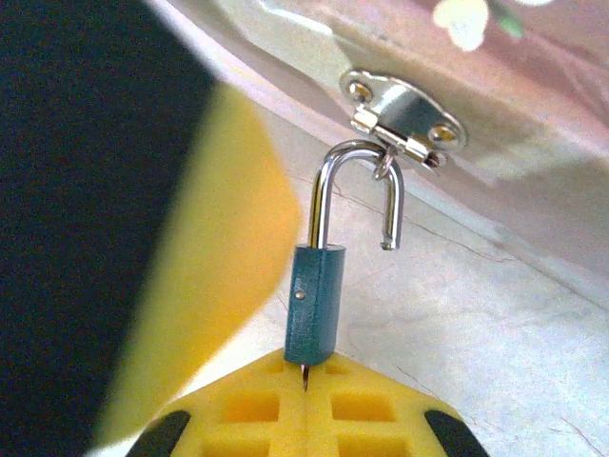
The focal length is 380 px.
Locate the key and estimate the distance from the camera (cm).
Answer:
[304,377], 7.6 cm

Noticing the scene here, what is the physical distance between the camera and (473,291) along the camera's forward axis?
0.128 metres

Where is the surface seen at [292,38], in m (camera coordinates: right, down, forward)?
(-0.001, -0.038, 0.075)

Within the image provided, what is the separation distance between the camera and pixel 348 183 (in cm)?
13.8

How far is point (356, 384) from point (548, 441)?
0.092 metres

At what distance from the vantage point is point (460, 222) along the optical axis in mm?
128

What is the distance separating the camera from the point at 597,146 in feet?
0.167

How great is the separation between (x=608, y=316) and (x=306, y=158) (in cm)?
11.4

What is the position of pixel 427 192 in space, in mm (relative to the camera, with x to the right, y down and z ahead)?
(41, -12, 120)

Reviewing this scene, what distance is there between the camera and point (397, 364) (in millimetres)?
130

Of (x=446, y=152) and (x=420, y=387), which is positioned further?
(x=420, y=387)

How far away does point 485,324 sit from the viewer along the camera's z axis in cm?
12.6

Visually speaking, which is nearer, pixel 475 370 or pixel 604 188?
pixel 604 188

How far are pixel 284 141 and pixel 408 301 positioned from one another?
7.4 centimetres

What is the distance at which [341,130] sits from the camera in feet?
0.375

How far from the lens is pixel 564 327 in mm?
122

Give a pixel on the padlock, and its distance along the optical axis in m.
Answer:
(313, 301), 0.080 m

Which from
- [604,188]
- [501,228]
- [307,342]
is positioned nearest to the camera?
[604,188]

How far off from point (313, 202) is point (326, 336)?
30mm
